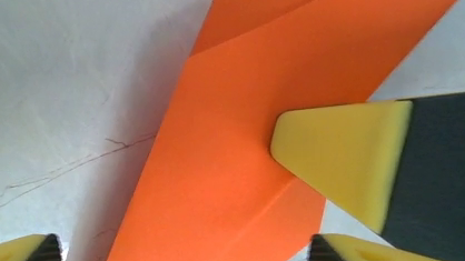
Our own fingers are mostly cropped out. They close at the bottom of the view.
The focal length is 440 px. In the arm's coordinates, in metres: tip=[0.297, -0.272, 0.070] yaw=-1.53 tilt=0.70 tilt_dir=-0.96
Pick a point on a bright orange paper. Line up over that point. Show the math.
Bright orange paper: pixel (322, 8)
Going straight down, the gripper lands at: (85, 192)
Offset right in the picture ≈ 0.069 m
Offset up in the picture ≈ 0.057 m
Picture right, in the arm's axes = (cos(yaw), sin(yaw)) = (cos(-1.53), sin(-1.53)) = (0.041, -0.999)
Picture up, in the arm's axes = (-sin(yaw), cos(yaw)) = (0.999, 0.041)
Move = offset right · picture right + offset up · picture up = 0.069 · (0.041, -0.999) + 0.057 · (0.999, 0.041) = (0.060, -0.067) m
New position = tip + move = (0.297, -0.272) + (0.060, -0.067) = (0.357, -0.339) m
Distance to move = √(0.060² + (-0.067)²) = 0.090 m
Lined up before moving (within 0.02 m)? 0.090 ≥ 0.02, so no
